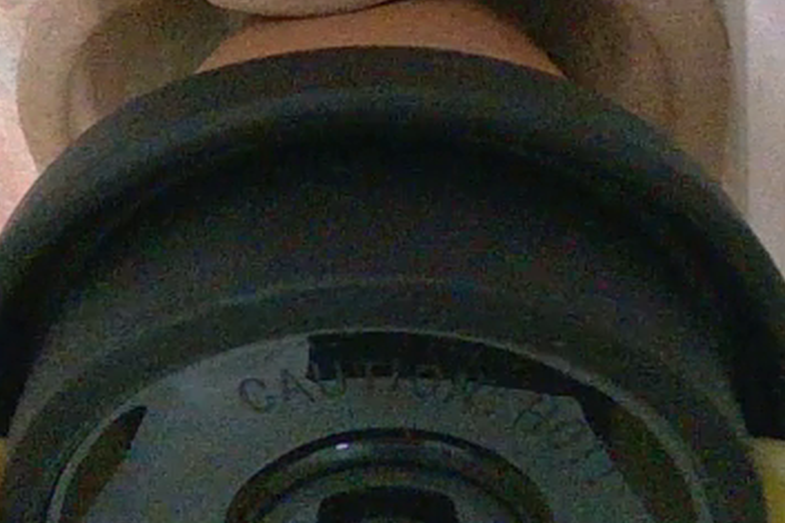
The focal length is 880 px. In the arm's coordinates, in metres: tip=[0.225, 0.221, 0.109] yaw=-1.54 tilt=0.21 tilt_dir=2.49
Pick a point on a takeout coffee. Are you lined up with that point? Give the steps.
Takeout coffee: at (385, 388)
Spot straight below the gripper: (370, 477)
Offset right in the image ≈ 0.002 m
Offset up in the image ≈ 0.027 m
Image right, in the arm's axes = (cos(yaw), sin(yaw)) = (cos(-1.54), sin(-1.54)) = (0.031, -1.000)
Image up, in the arm's axes = (-sin(yaw), cos(yaw)) = (1.000, 0.031)
Move = offset right · image right + offset up · image up = 0.002 · (0.031, -1.000) + 0.027 · (1.000, 0.031) = (0.027, -0.001) m
Goal = tip + move = (0.225, 0.221) + (0.027, -0.001) = (0.252, 0.220) m
Distance to move = √(0.027² + (-0.001)²) = 0.027 m
Lined up (within 0.02 m)? 0.027 ≥ 0.02, so no
